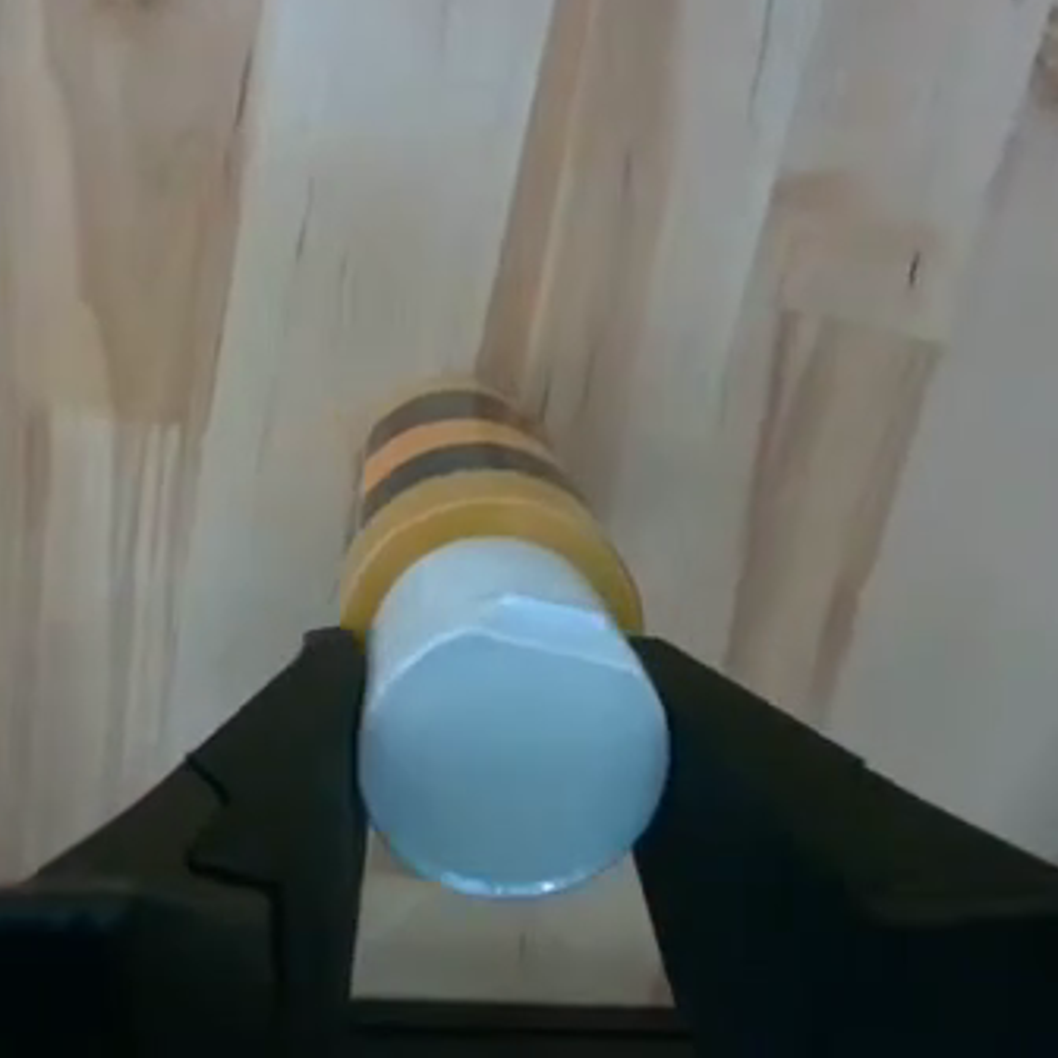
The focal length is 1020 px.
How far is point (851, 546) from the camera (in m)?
0.201
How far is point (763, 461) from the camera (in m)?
0.192
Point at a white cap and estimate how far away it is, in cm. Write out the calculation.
Position in the image: (511, 763)
Edges: (363, 716), (662, 716)
Apparent size = 662 - 363 = 299 px
Real size ≈ 2.5 cm
Depth = focal length × real size / apparent size = 1020 × 2.5 / 299 = 8.5 cm
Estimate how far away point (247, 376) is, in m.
0.170
